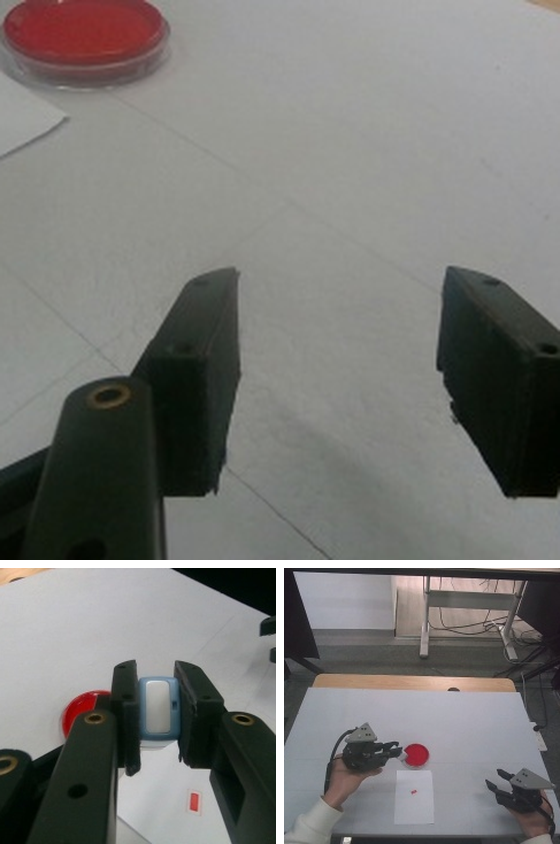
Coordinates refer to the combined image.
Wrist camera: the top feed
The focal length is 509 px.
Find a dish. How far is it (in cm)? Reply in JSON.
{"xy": [83, 35], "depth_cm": 24.1}
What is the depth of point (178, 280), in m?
0.17
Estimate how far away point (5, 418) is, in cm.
13.4
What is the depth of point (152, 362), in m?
0.07
